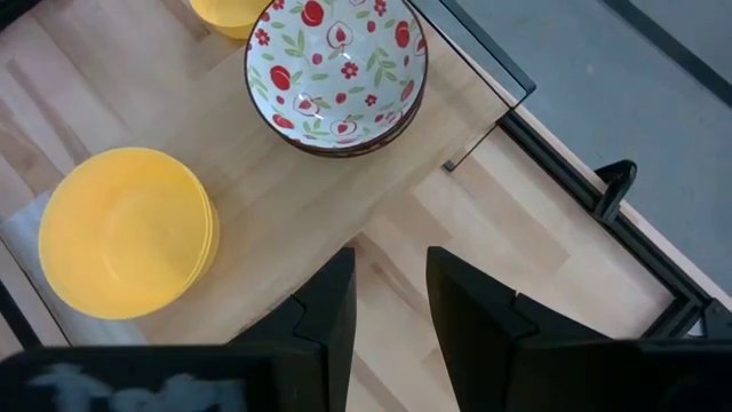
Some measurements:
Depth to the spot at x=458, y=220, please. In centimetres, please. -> 45.0 cm.
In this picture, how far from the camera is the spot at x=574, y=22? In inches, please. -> 58.8 in.
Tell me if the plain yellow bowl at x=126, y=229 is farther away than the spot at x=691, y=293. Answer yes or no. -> No.
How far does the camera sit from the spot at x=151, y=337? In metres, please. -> 0.294 m.
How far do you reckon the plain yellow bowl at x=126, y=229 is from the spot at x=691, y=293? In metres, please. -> 0.577 m.
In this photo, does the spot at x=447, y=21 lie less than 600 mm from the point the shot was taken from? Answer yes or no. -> Yes.
